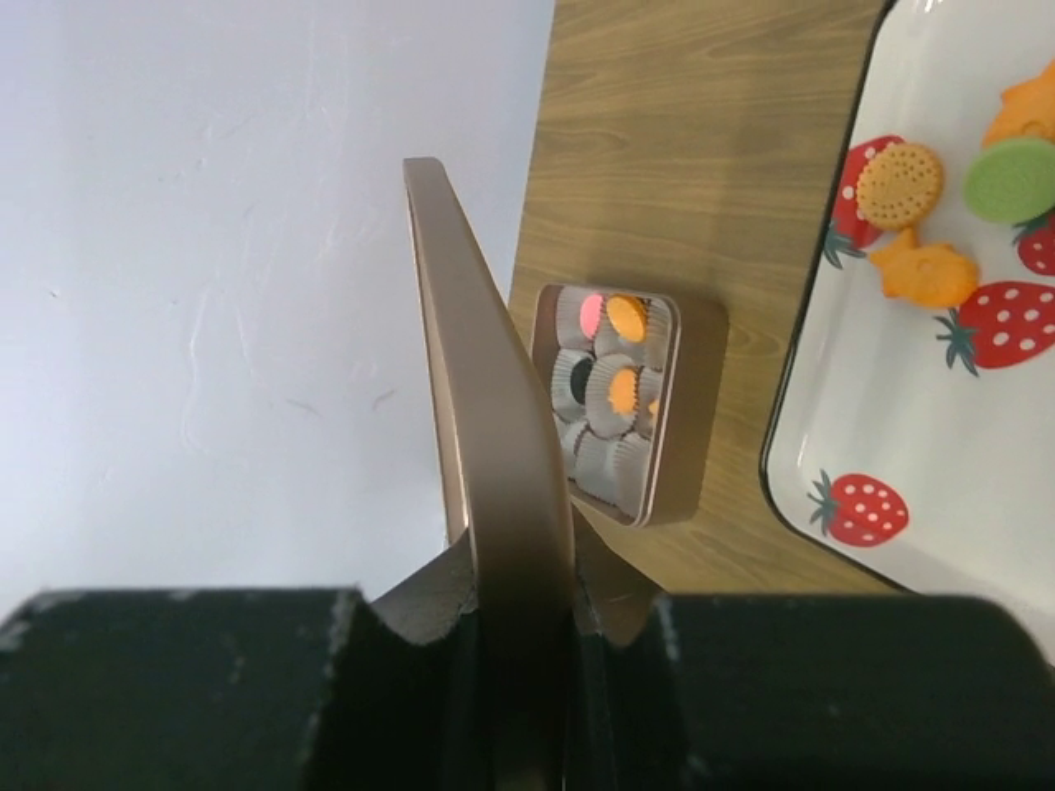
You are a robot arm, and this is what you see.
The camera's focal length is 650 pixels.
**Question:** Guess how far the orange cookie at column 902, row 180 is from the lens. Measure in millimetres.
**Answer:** roughly 365 mm

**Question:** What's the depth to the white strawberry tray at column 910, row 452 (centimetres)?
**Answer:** roughly 37.7 cm

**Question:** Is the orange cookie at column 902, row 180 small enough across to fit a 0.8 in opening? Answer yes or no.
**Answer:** no

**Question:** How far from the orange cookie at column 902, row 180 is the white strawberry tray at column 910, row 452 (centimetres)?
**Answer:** roughly 15.7 cm

